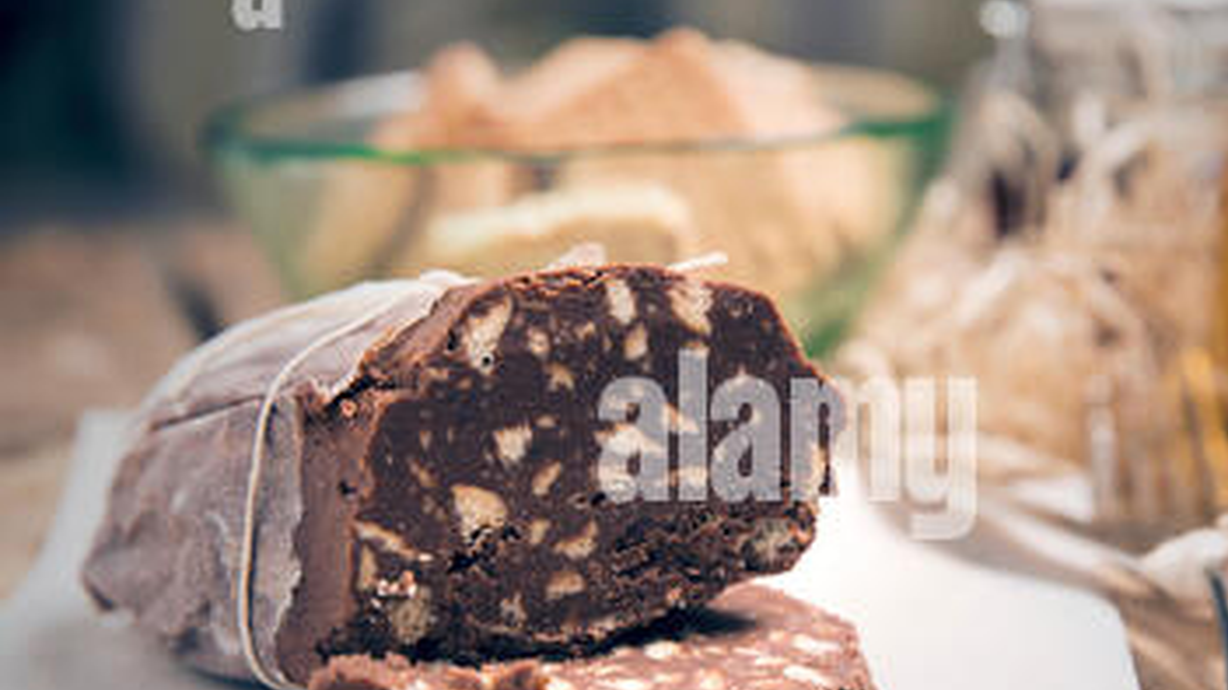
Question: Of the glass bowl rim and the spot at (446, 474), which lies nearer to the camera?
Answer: the spot at (446, 474)

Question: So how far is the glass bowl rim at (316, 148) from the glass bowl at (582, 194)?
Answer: 7.5 cm

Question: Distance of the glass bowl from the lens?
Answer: 60.4 cm

